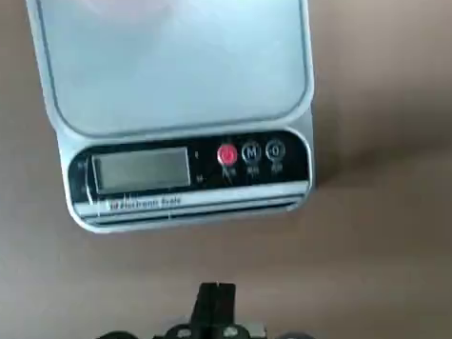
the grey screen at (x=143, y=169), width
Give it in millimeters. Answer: around 24 mm
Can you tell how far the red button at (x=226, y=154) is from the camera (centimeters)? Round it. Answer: around 22 cm
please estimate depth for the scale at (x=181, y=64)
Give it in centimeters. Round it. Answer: around 20 cm
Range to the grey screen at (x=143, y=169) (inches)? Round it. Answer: around 9 in
